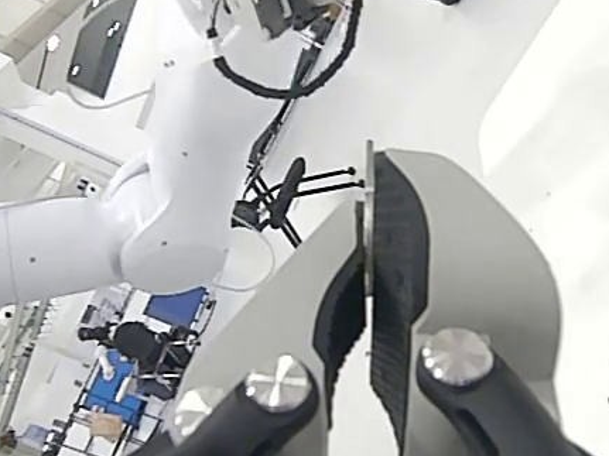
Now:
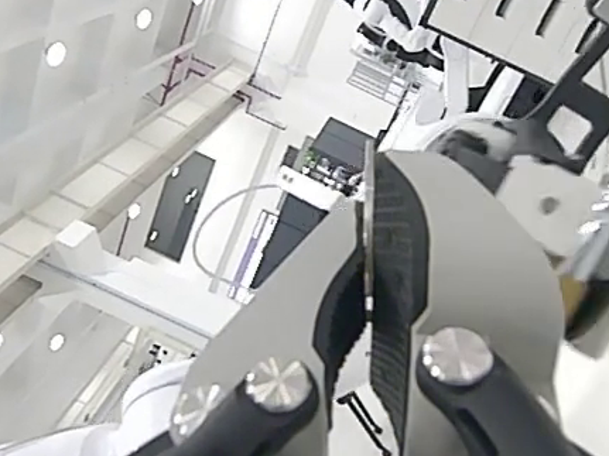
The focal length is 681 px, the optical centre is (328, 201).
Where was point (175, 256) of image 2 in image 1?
[100, 91]
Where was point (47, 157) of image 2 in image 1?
out of view
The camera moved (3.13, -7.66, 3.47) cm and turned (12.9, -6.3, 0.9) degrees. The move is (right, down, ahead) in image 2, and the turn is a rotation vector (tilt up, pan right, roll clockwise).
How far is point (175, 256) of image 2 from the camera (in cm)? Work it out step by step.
Match in image 1: (100, 91)
Lens distortion: small
Without the rotation = (100, 91) rotated by (-12.9, 6.3, -0.9) degrees = (182, 249)
Disparity in x = 182 − 175 = 7 px, too small to triangulate
Estimated depth ≈ 577.0 cm
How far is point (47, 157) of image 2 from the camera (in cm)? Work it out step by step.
Match in image 1: out of view, so can't triangulate
Estimated depth ≈ 539.3 cm
